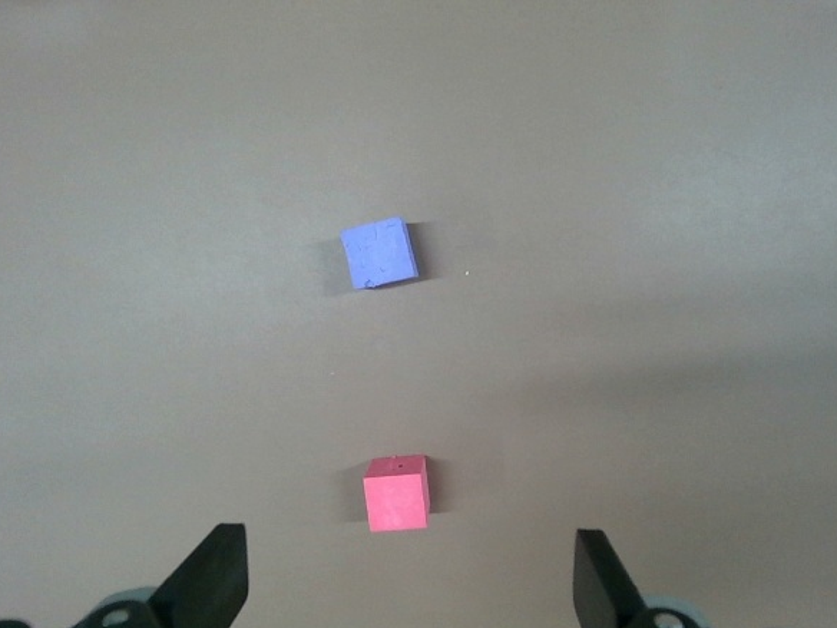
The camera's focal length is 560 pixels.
[request] Say the move that gets the fingers lined up with the purple-blue cube. I need it in centimeters. A rough figure will do. Tell me briefly.
[reply] I'd say 6 cm left and 13 cm up.
[request] gap between jaw tips and the red-pink block (centimeters)? A rough figure will do. Tell me briefly.
[reply] 42 cm away.
[request] how far forward must the claw go to be level with the purple-blue cube
I need it in centimeters. A rough figure will do. Tell me briefly.
[reply] Approximately 39 cm.
